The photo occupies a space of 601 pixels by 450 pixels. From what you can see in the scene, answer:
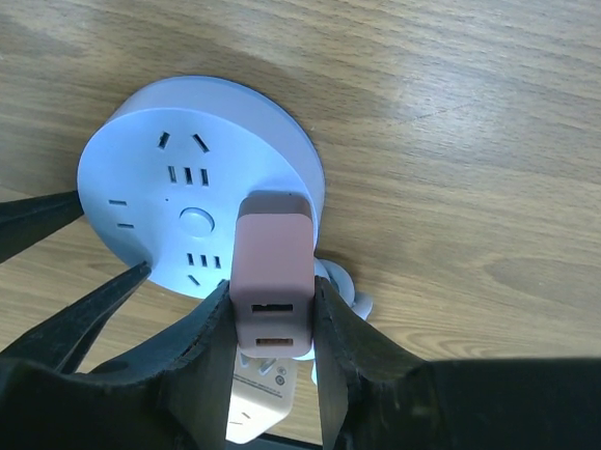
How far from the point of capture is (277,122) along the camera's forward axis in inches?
6.00

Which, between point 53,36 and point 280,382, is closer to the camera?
point 53,36

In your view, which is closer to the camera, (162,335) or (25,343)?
(162,335)

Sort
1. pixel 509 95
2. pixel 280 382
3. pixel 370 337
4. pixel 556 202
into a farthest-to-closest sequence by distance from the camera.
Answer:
1. pixel 280 382
2. pixel 556 202
3. pixel 509 95
4. pixel 370 337

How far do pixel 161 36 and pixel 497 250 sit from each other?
17.3 cm

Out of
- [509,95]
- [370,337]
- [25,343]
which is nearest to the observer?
[370,337]

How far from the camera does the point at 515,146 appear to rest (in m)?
0.16

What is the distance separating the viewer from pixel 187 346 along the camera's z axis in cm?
8.5

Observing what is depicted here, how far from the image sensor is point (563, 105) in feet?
0.49

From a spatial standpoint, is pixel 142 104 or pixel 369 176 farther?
pixel 369 176

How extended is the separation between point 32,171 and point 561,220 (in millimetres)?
249

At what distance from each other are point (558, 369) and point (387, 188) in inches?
5.93

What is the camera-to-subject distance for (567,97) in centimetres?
14.9

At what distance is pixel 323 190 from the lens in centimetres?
17.6

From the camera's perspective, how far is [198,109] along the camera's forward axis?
13.7 cm

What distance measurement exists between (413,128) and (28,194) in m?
0.19

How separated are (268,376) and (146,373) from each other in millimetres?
163

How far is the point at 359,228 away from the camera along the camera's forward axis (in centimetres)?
19.8

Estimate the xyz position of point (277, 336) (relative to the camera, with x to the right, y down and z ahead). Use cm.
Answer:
(-0.7, 3.6, 13.2)

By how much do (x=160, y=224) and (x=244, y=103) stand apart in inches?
2.43

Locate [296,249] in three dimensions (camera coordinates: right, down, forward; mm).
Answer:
(-1, 8, 129)

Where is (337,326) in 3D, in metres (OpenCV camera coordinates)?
(0.009, 0.024, 0.098)

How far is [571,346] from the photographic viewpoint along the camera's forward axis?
0.777ft
